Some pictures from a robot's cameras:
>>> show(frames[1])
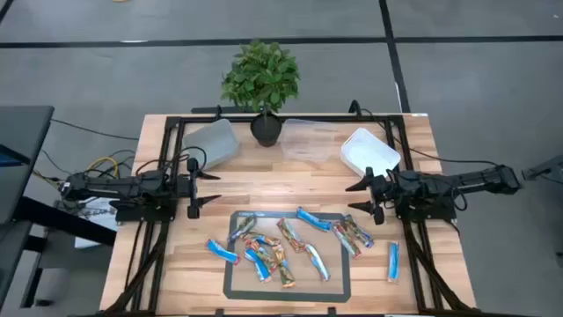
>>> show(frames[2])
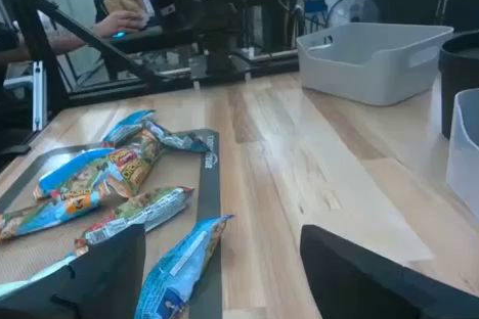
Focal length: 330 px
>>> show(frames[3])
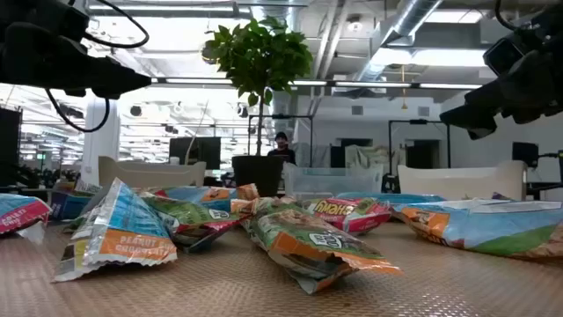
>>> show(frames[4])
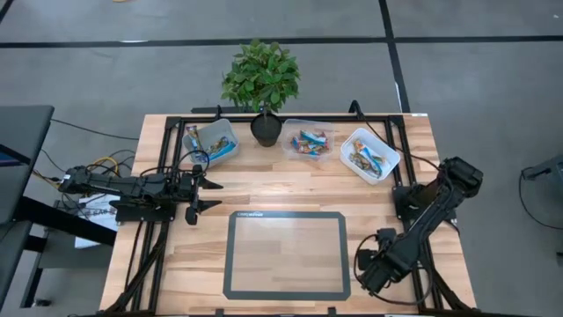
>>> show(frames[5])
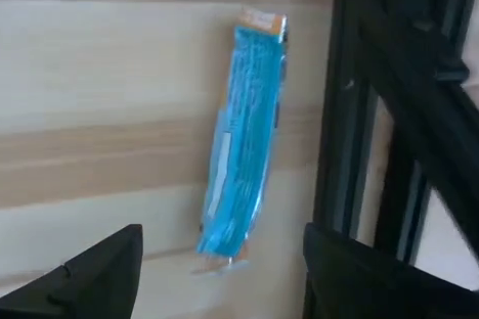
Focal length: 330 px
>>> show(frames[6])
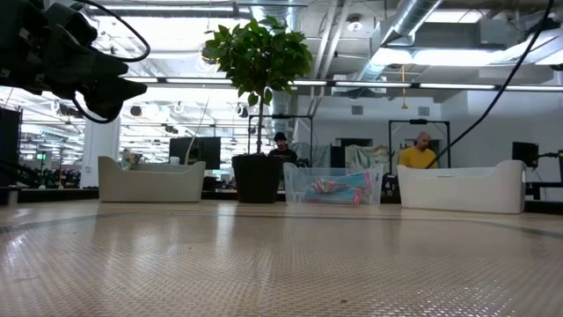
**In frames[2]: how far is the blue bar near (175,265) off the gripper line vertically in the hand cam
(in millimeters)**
down: 96 millimetres

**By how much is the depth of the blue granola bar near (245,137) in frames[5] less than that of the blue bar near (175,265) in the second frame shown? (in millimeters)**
90 millimetres

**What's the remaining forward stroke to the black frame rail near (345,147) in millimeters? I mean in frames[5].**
92 millimetres

